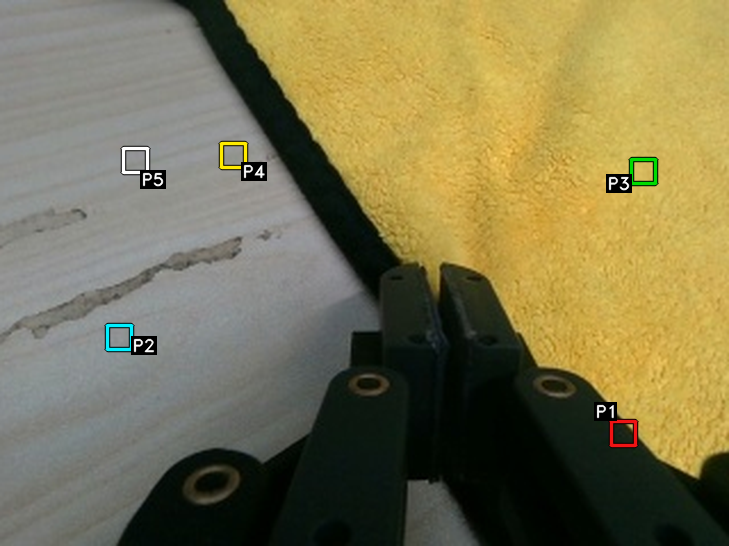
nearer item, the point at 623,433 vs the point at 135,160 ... point at 623,433
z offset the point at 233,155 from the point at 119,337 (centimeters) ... 2.7
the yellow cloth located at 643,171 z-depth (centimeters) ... 14.9
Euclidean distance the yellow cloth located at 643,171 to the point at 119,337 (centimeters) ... 15.2
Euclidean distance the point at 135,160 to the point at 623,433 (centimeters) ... 12.6
